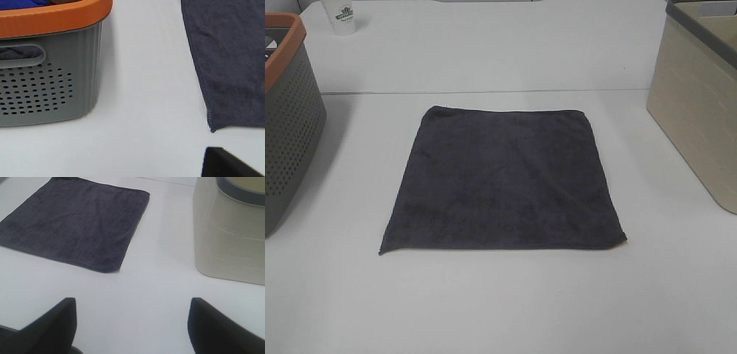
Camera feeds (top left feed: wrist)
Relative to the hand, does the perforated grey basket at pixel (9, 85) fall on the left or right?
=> left
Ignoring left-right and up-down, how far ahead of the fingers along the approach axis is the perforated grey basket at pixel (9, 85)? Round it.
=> 24 centimeters
